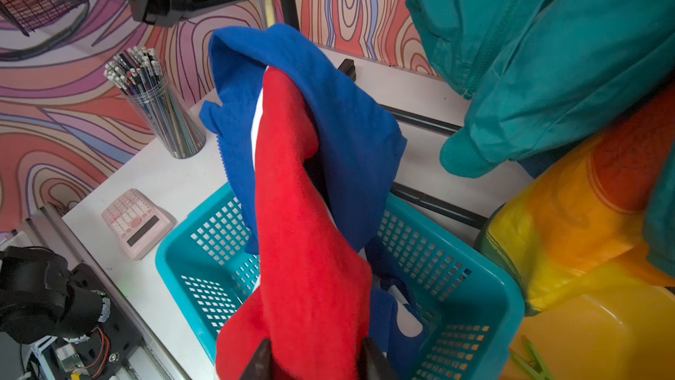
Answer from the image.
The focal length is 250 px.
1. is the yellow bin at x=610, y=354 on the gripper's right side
Yes.
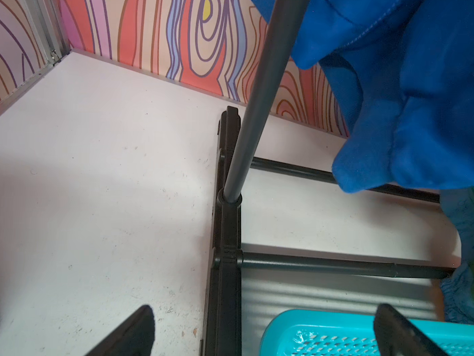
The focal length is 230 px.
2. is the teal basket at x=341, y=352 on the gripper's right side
Yes.
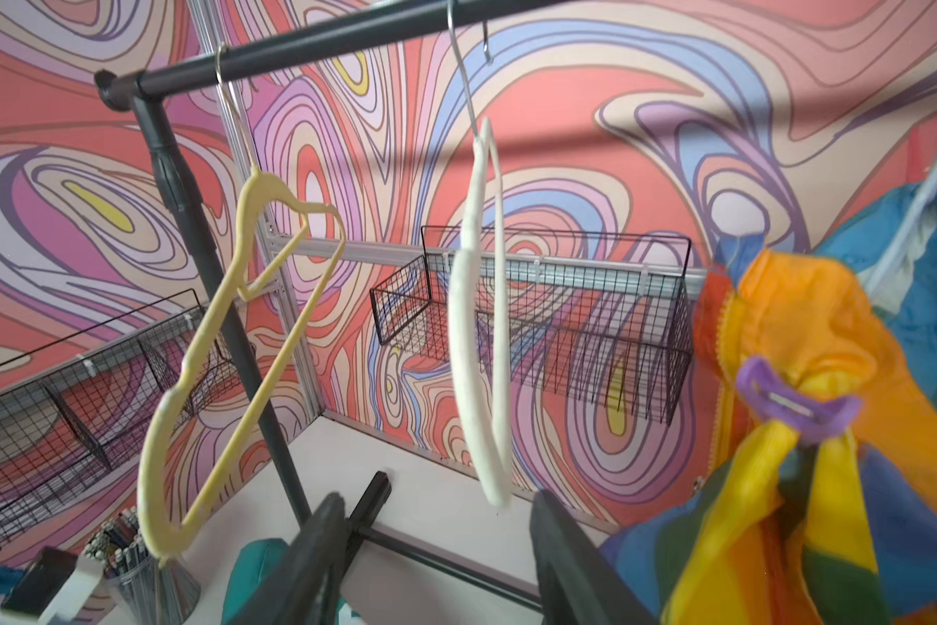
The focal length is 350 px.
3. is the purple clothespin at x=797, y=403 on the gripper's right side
Yes.
